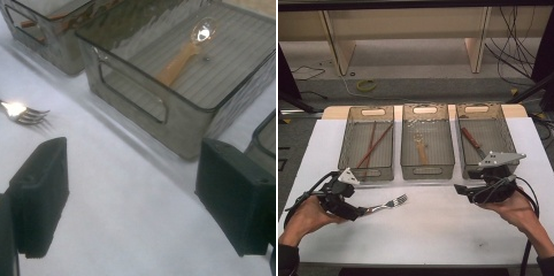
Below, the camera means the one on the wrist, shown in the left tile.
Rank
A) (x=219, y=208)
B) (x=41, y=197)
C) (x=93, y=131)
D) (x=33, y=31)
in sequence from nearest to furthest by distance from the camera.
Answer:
(x=41, y=197) → (x=219, y=208) → (x=93, y=131) → (x=33, y=31)

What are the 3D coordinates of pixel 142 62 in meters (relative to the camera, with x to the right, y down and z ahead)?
(0.004, -0.095, 0.318)

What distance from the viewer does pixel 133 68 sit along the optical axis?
0.20 metres

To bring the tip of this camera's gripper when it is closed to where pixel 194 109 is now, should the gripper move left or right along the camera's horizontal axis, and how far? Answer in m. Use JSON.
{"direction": "right", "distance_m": 0.043}

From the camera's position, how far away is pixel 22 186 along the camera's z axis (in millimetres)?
63

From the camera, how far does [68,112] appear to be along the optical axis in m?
0.28

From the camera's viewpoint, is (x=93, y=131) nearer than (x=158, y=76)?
Yes

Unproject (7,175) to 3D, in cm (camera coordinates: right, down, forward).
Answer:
(-12.8, 3.7, 23.2)

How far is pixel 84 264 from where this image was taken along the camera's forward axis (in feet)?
0.62

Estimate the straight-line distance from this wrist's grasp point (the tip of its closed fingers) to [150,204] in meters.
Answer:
0.12

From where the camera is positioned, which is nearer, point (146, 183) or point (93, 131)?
point (146, 183)

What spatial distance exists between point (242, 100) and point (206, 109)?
6.8 centimetres

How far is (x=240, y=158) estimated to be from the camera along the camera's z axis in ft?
0.28

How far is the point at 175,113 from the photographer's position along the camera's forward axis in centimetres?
19.8

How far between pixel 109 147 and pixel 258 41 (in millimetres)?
238

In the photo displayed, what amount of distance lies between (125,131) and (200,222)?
11.1 cm

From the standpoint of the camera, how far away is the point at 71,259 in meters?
0.19

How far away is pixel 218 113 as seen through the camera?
0.18 metres

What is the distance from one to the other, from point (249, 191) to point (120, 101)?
7.61 inches

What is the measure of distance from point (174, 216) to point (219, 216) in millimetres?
129

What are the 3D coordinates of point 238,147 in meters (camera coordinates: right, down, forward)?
(0.094, 0.009, 0.249)

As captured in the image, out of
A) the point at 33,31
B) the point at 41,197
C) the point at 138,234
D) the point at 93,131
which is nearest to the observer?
the point at 41,197

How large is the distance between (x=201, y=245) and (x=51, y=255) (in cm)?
11.9

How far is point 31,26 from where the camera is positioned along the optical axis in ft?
1.14

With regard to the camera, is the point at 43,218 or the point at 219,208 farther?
the point at 219,208

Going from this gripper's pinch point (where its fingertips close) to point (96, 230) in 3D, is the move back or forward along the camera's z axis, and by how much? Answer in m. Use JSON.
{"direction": "forward", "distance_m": 0.092}

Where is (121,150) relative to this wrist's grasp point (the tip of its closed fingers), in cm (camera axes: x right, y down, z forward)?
(-1.3, 0.5, 13.6)
